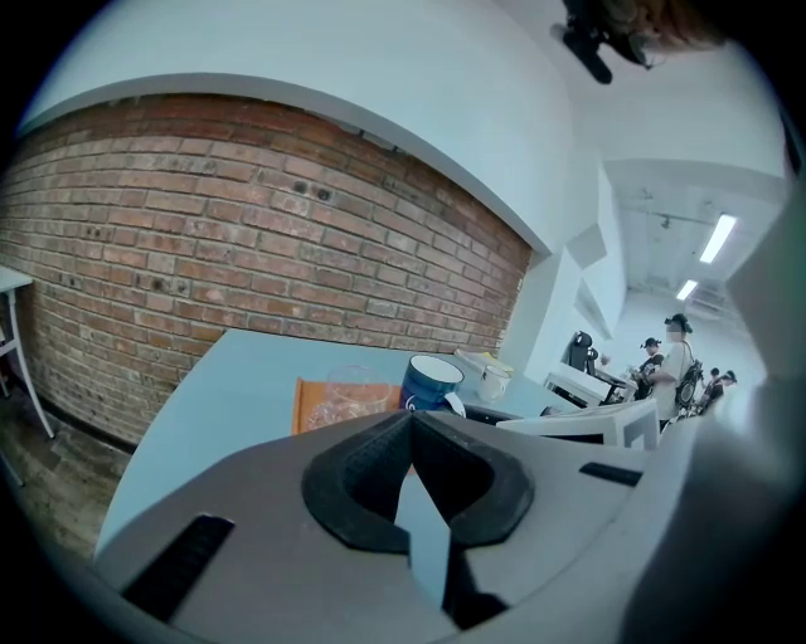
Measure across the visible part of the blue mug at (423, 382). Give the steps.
Real span: about 6.6 cm
Opposite edges: (403, 380), (457, 387)
Span in pixels = sqrt((457 - 403)^2 + (387 - 380)^2) = 54 px
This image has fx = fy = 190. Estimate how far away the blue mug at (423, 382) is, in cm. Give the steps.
Depth = focal length * real span / span in pixels = 190 * 6.6 / 54 = 23.2 cm
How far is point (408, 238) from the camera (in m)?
0.621
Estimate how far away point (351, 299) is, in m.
0.598
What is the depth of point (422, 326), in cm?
75.4
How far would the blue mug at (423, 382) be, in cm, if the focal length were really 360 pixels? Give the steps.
Depth = focal length * real span / span in pixels = 360 * 6.6 / 54 = 44.0 cm
